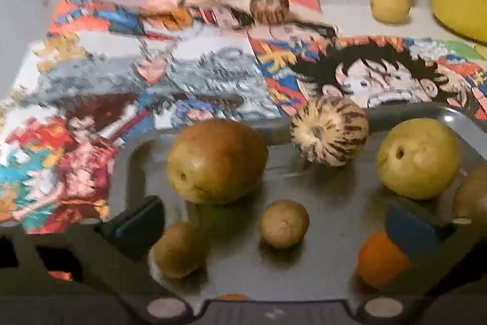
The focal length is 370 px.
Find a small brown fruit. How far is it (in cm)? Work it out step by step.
Position in the image: (283, 222)
Endpoints: (260, 216), (306, 233)
Size in pixels = √((306 − 260)² + (233 − 216)²) = 49 px
Real size ≈ 2.6 cm
Distance = focal length × real size / size in pixels = 370 × 2.6 / 49 = 19.6 cm
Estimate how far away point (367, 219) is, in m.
0.224
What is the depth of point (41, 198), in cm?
21.1
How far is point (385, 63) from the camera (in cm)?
40.9
